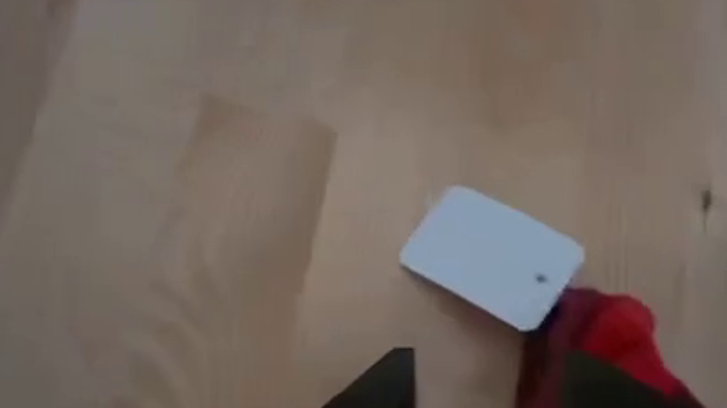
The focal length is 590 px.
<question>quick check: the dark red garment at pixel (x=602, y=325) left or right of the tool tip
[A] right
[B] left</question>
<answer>A</answer>
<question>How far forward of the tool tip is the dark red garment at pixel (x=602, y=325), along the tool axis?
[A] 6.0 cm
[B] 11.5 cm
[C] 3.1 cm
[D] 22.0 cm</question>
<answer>A</answer>
